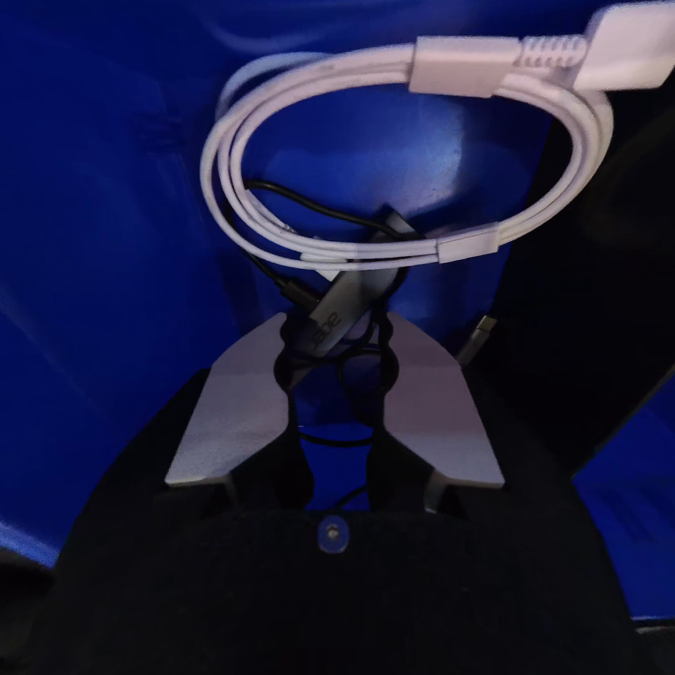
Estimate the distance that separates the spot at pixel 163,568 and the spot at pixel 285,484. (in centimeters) roughly 12 cm
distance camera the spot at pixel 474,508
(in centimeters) roughly 6 cm
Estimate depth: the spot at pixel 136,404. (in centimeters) roughly 8 cm
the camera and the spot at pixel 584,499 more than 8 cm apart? yep
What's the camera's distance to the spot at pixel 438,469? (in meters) roughly 0.06 m
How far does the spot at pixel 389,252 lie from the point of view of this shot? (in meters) roughly 0.11 m
